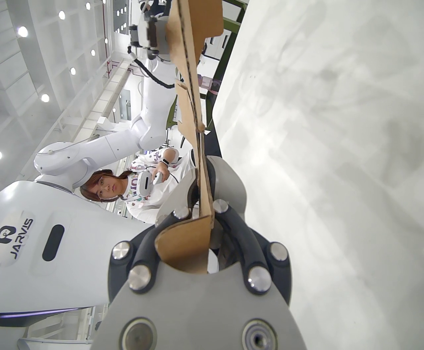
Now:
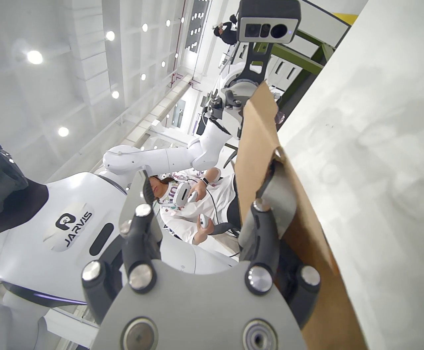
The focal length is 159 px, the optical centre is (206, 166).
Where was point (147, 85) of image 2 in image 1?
[80, 79]
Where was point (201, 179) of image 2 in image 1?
[161, 160]
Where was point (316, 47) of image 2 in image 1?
[239, 9]
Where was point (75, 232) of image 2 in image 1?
[19, 242]
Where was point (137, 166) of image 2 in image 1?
[75, 160]
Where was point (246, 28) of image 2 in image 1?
out of view
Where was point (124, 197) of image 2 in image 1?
[69, 195]
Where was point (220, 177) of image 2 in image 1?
[179, 157]
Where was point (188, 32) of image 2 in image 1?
[114, 13]
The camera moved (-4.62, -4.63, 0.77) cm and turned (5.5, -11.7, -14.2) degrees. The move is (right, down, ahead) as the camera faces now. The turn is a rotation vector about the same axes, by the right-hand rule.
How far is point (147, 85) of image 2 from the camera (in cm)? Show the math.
Same point in image 1: (80, 79)
Lens distortion: too large to triangulate
Depth ≈ 618.1 cm
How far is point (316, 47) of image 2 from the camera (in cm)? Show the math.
Same point in image 1: (239, 9)
Lens distortion: too large to triangulate
Depth ≈ 71.8 cm
